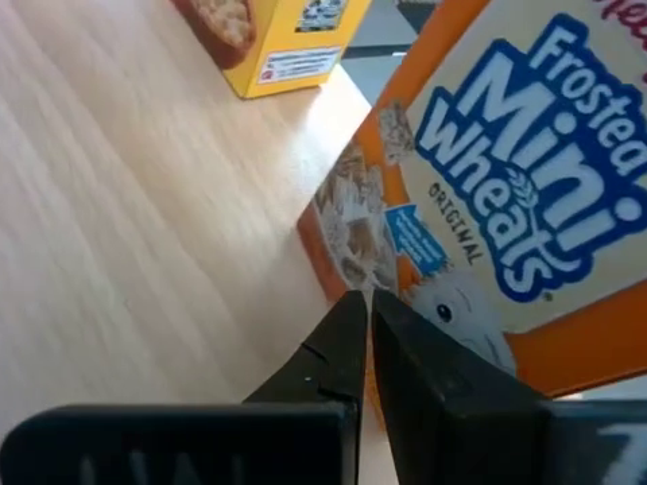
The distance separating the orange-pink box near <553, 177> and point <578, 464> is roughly 53mm.
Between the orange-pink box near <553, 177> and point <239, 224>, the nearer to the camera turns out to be the orange-pink box near <553, 177>.
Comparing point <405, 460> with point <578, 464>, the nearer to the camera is point <578, 464>.
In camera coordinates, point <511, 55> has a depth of 77mm.
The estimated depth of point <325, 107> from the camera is 181mm.
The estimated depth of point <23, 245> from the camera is 109mm.
